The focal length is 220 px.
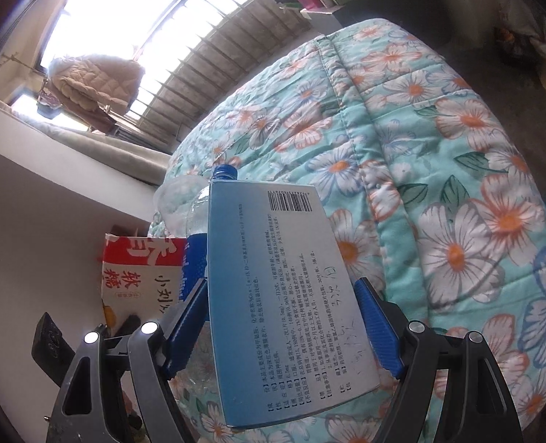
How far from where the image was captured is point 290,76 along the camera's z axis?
0.294m

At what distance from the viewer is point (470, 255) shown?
0.101 meters

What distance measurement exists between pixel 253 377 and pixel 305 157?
19.4 cm

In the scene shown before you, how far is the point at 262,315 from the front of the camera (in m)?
0.094

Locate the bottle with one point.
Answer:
(181, 205)

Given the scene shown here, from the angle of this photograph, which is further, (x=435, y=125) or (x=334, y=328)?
(x=435, y=125)

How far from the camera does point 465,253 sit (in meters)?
0.105

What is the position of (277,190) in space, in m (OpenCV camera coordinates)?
(0.003, -0.019, 0.137)

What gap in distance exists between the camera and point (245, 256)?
0.108 m

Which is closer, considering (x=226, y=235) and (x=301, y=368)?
(x=301, y=368)

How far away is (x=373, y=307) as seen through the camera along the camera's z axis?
0.288 ft

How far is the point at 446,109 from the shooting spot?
0.137 metres

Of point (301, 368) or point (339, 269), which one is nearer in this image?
point (301, 368)

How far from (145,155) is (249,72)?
126.8 centimetres

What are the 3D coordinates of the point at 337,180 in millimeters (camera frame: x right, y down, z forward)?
(53, -34, 178)

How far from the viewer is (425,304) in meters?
0.110

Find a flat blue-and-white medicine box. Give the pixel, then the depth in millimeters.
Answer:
[279,296], 100 millimeters

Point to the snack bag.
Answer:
[141, 274]

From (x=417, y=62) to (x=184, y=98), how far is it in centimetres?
234.6

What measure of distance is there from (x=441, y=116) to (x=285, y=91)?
22.0cm
